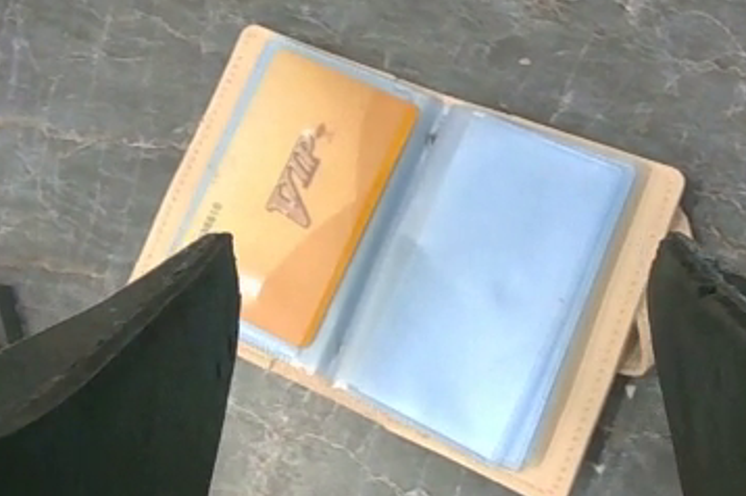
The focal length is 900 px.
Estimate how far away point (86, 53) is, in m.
0.337
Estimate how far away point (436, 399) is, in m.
0.265
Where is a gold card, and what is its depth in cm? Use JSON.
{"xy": [324, 130], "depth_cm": 29.5}
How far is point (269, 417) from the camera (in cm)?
28.6
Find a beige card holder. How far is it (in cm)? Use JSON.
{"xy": [613, 342], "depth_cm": 25.5}
